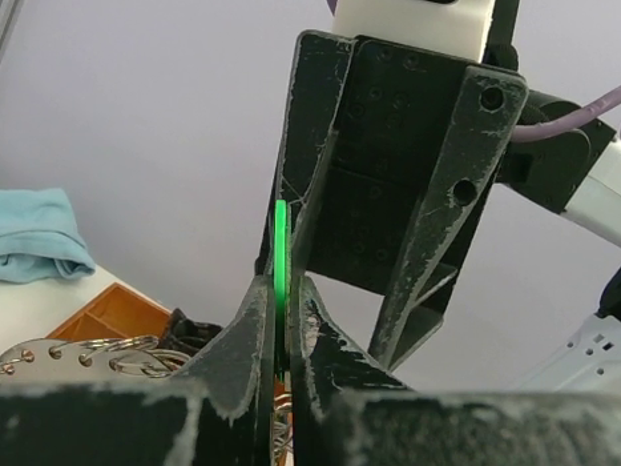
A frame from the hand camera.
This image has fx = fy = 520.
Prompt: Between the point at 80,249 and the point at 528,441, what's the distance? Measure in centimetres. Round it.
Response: 68 cm

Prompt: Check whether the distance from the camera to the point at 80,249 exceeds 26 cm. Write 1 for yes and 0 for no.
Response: 1

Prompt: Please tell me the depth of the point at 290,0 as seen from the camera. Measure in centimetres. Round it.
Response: 68 cm

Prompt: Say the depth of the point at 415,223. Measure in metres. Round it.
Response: 0.17 m

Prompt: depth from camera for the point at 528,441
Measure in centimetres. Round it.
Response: 3 cm

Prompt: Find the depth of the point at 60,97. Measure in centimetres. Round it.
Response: 75 cm

